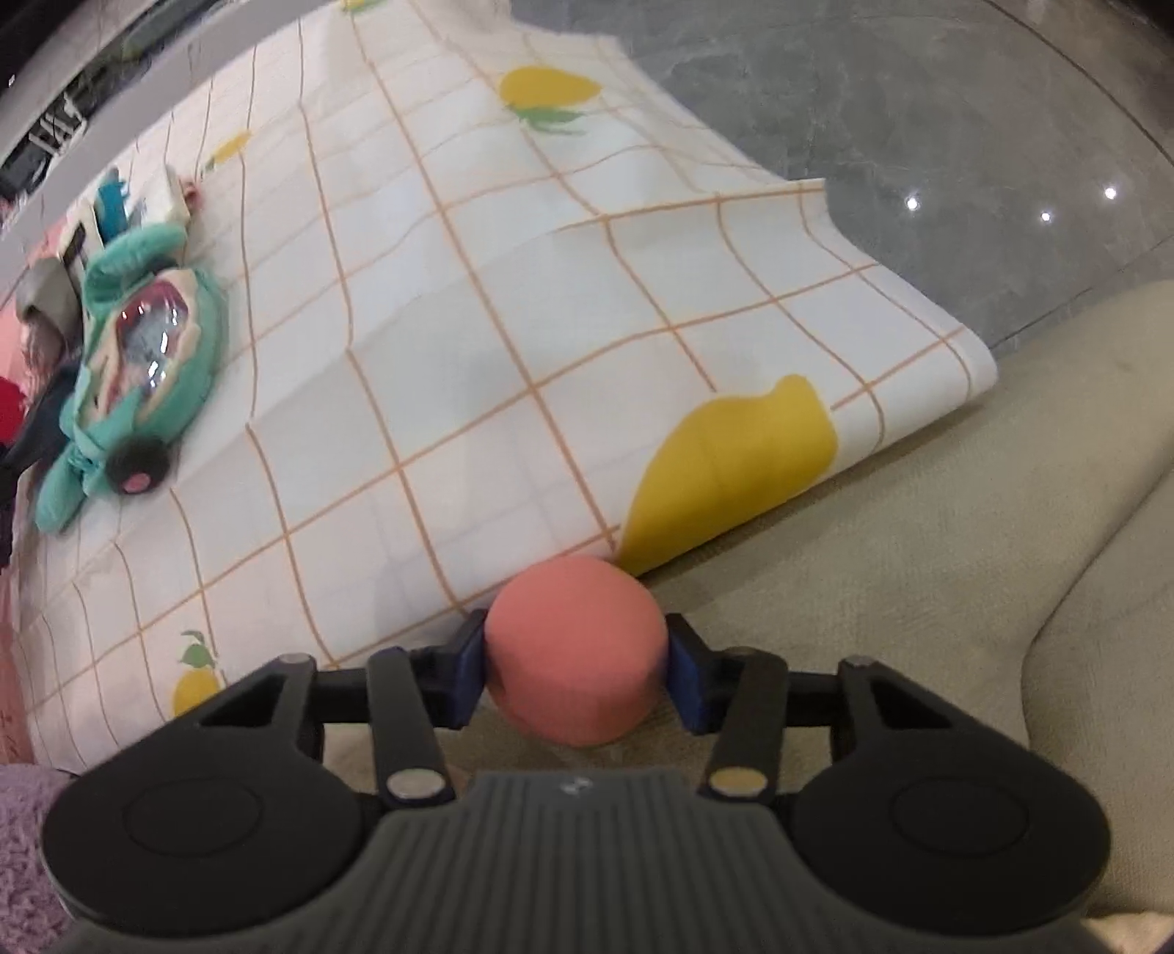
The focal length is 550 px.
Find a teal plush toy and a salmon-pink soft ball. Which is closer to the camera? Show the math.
Teal plush toy: pixel (152, 312), depth ≈ 19.2 cm
Salmon-pink soft ball: pixel (577, 641), depth ≈ 11.1 cm
Depths: 11.1 < 19.2
Answer: salmon-pink soft ball
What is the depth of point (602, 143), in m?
0.199
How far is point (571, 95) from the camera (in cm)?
21.7
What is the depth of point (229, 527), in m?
0.170
